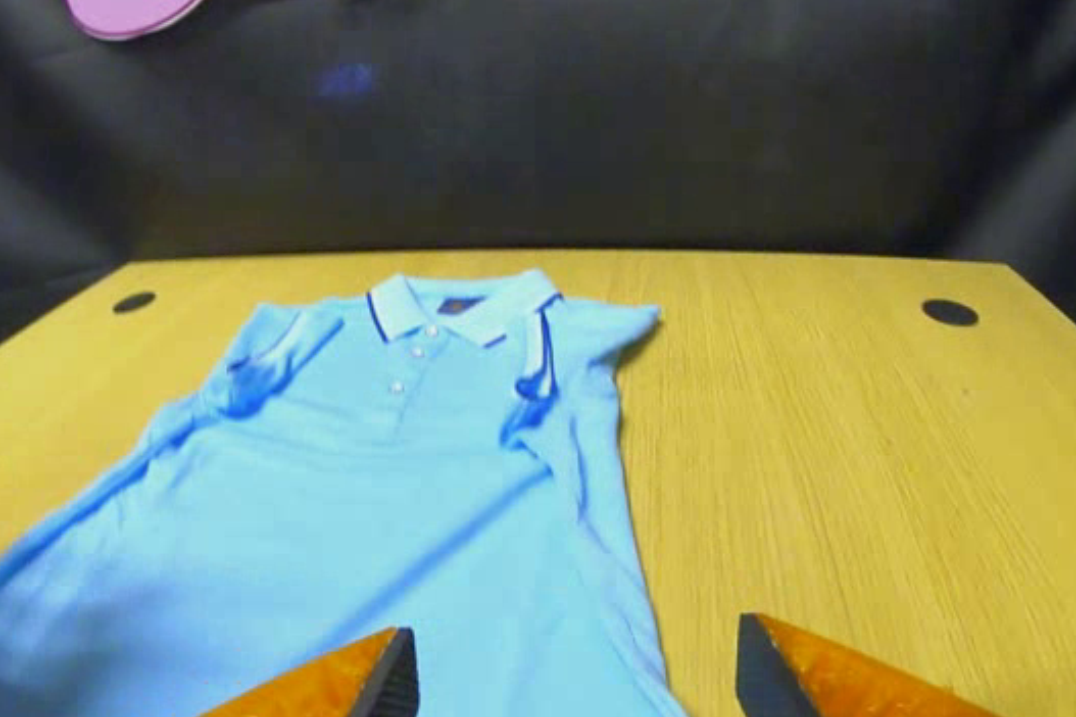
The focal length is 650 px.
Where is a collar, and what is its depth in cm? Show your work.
Location: (409, 297)
Opposite edges: (372, 312), (542, 307)
Size in pixels = √((542 - 372)² + (312 - 307)²) = 170 px
Real size ≈ 15.0 cm
Distance = focal length × real size / size in pixels = 650 × 15.0 / 170 = 57.4 cm
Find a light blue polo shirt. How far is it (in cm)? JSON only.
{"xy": [372, 487], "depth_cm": 36.4}
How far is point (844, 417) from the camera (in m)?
0.401
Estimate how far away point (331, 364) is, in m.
0.489
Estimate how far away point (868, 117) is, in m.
0.583
